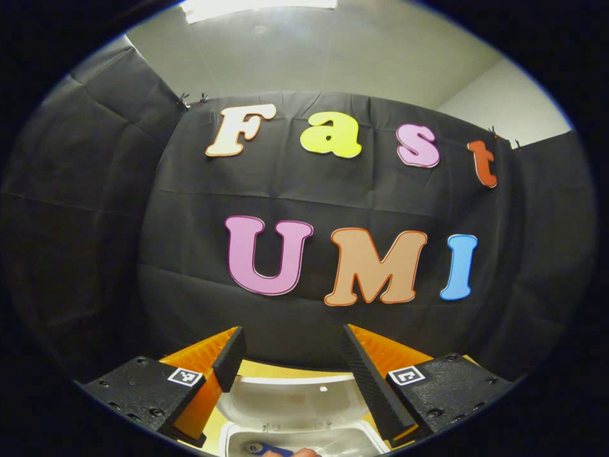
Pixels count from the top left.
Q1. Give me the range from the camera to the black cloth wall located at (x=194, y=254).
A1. 26.2 in

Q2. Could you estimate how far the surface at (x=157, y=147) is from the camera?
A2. 24.6 in

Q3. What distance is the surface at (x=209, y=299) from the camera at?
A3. 25.7 in

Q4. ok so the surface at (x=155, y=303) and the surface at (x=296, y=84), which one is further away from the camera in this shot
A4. The surface at (x=296, y=84)

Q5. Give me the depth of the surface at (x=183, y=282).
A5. 25.9 in

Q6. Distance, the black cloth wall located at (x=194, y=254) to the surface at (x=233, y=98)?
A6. 32.2 in

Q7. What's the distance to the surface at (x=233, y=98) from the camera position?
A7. 28.2 in

